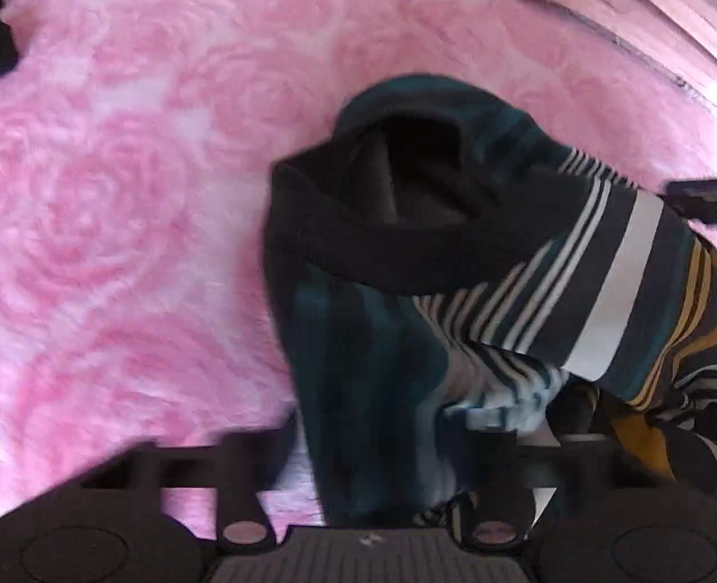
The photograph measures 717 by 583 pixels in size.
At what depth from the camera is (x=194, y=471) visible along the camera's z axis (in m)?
0.08

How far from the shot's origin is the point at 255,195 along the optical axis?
203mm

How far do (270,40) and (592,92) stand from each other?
31.7cm

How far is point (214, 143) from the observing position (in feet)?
0.68

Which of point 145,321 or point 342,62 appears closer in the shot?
point 145,321

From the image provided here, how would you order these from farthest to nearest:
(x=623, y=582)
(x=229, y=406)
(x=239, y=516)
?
(x=229, y=406), (x=239, y=516), (x=623, y=582)

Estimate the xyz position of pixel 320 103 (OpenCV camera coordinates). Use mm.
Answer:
(-23, -111, 234)

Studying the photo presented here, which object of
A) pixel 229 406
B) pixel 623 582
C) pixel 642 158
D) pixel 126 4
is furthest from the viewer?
pixel 642 158

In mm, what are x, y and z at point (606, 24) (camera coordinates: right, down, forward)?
(365, -412, 464)

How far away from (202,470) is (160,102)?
210 mm

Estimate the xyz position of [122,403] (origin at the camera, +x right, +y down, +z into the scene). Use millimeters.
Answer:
(-97, 44, 151)

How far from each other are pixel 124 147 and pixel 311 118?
0.11 metres

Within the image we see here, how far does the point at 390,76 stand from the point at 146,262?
0.650 feet

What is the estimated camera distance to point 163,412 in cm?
15.4

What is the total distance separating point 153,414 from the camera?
0.15 meters

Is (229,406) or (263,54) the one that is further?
(263,54)

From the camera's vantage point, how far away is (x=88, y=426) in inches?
5.61

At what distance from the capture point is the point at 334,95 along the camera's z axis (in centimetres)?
24.0

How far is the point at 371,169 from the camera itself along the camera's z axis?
201 millimetres

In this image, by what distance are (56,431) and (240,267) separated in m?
0.11

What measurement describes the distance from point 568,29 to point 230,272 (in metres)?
0.51

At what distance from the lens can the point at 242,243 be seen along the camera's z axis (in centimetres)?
19.1

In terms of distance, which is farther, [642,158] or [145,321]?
[642,158]
